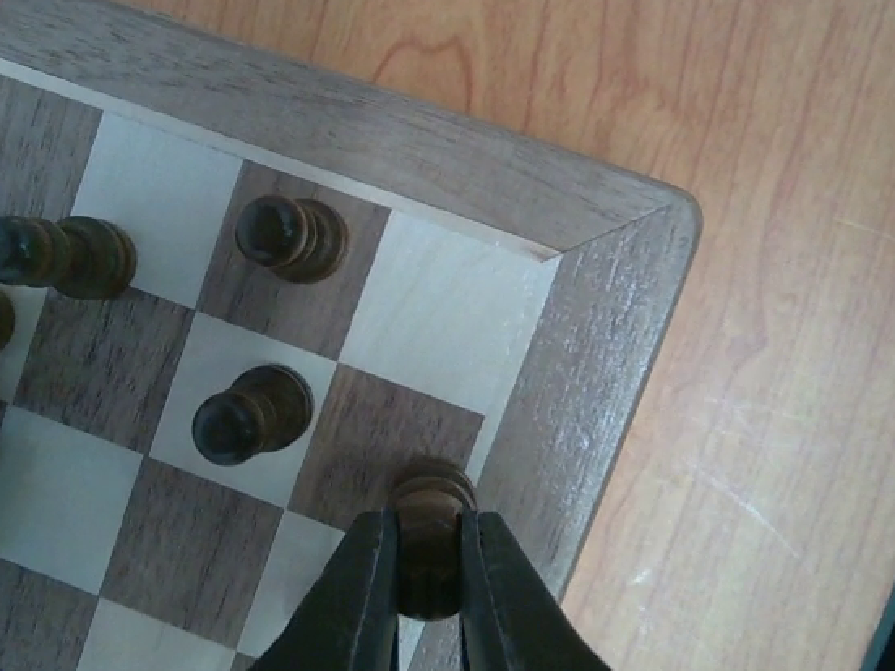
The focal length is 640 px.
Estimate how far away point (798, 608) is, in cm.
14.0
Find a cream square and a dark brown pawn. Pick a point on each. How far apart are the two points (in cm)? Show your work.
Cream square: at (153, 182), depth ≈ 12.3 cm
Dark brown pawn: at (294, 237), depth ≈ 9.5 cm
Difference in the image plane ≈ 3.6 cm
Depth difference = 12.3 - 9.5 = 2.8 cm
Distance = √(difference in the image plane² + depth difference²) = √(3.6² + 2.8²) = 4.6 cm
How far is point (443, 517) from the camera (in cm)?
9.1
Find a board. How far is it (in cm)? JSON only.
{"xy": [482, 334], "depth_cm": 11.9}
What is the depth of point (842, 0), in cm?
13.6
